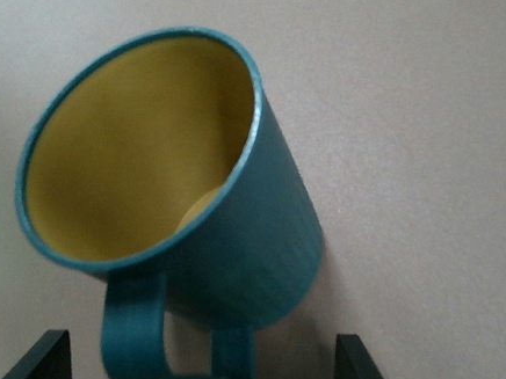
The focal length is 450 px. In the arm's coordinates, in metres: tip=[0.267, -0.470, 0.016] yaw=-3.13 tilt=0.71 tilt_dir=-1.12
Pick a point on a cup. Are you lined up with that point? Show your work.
Cup: at (160, 188)
Spot straight below the gripper: (203, 357)
Offset right in the picture ≈ -0.017 m
Offset up in the picture ≈ 0.070 m
Picture right, in the arm's axes = (cos(yaw), sin(yaw)) = (cos(-3.13), sin(-3.13)) = (-1.000, -0.012)
Picture up, in the arm's axes = (-sin(yaw), cos(yaw)) = (0.012, -1.000)
Move = offset right × picture right + offset up × picture up = -0.017 × (-1.000, -0.012) + 0.070 × (0.012, -1.000) = (0.018, -0.070) m
New position = tip + move = (0.267, -0.470) + (0.018, -0.070) = (0.285, -0.540) m
Length of the move = √(0.018² + (-0.070)²) = 0.072 m
Lined up (within 0.02 m)? 0.072 ≥ 0.02, so no
